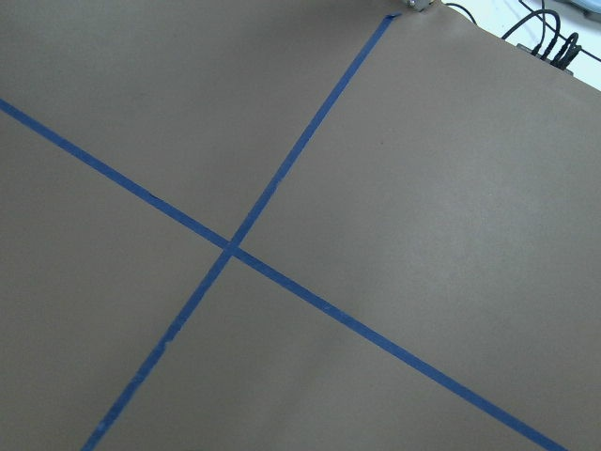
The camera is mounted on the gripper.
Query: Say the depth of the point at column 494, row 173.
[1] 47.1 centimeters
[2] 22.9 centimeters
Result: [1]
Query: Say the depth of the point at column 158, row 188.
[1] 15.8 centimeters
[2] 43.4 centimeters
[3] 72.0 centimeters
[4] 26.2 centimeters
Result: [2]
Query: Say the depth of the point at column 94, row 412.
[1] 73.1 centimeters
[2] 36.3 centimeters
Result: [2]
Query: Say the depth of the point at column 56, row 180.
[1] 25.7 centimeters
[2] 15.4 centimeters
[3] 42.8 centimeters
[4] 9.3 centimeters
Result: [3]
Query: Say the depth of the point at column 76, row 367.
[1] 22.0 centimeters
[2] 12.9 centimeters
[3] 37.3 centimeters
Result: [3]
